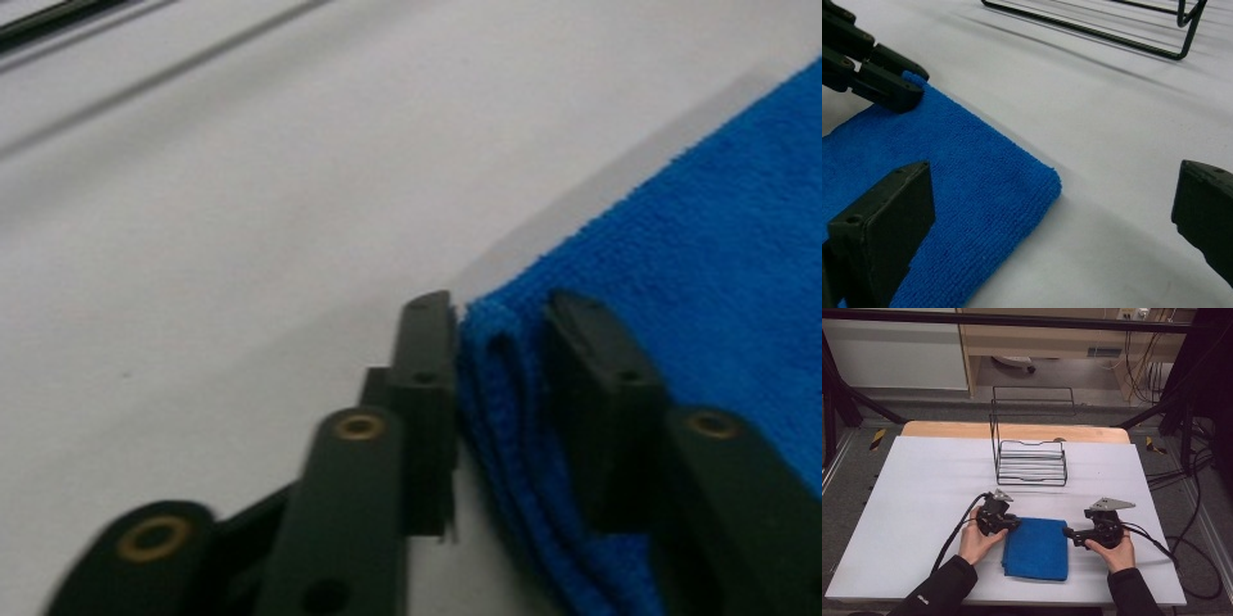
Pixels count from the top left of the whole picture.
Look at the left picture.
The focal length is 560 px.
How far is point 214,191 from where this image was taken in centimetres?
12.3

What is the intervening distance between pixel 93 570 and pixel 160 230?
0.262ft

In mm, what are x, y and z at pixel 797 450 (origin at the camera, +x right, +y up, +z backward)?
(70, -26, -97)

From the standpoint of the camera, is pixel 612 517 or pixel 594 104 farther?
pixel 594 104

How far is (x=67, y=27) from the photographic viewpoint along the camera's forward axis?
135 mm

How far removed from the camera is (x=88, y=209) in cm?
11.8

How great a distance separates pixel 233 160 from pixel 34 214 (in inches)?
1.58

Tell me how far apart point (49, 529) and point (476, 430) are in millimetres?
73

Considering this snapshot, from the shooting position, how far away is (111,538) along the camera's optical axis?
0.057m

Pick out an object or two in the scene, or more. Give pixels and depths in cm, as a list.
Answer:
- cloth [800,293]: 11.1 cm

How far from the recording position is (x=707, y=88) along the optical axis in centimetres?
15.5

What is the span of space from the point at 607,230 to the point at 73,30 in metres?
0.131

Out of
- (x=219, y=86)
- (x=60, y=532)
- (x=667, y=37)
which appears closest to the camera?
(x=60, y=532)

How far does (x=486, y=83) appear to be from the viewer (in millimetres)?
145

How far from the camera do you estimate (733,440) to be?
63mm

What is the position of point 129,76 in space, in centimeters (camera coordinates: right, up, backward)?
(-6.5, 5.4, -13.2)

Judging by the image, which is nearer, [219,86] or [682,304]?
[682,304]

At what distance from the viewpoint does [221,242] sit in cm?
11.9
